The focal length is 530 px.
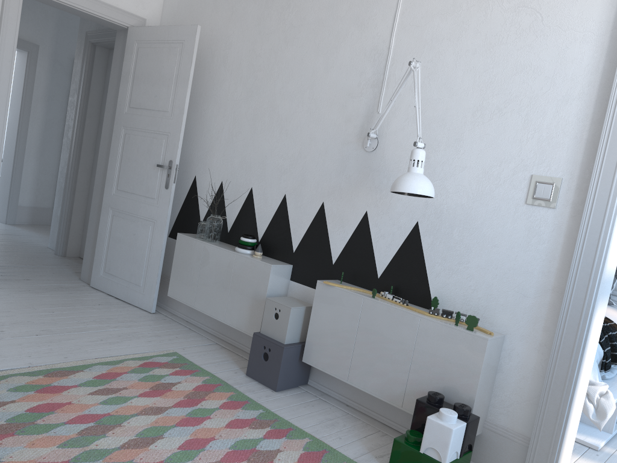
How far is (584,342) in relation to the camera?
2127mm

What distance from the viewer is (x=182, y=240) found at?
12.1 ft

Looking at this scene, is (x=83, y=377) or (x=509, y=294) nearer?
(x=509, y=294)

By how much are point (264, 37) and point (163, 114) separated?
37.1 inches

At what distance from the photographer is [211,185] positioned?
3.75 metres

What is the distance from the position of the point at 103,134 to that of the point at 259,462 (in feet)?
10.4

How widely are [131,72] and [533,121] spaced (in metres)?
3.01

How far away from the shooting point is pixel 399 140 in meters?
2.77

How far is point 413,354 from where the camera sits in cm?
246

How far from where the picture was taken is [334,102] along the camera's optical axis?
308 cm

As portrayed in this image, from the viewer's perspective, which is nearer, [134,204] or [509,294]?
[509,294]

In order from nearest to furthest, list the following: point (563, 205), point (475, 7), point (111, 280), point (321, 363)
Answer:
point (563, 205) → point (475, 7) → point (321, 363) → point (111, 280)

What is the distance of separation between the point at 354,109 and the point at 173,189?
4.98 feet

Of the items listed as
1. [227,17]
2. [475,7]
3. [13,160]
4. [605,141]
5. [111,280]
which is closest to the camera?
[605,141]

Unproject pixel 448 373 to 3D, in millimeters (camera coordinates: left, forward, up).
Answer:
(-613, 2337, -602)

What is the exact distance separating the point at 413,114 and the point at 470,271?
2.79ft

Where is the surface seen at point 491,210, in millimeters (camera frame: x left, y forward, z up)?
(-834, 2428, 114)

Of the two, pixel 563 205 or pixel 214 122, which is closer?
pixel 563 205

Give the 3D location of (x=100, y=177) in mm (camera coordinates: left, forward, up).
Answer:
(1692, 4342, 474)

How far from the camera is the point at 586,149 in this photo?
2.18 meters

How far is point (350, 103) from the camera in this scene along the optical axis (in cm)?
300

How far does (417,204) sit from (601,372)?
1699mm

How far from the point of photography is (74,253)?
5.31 meters
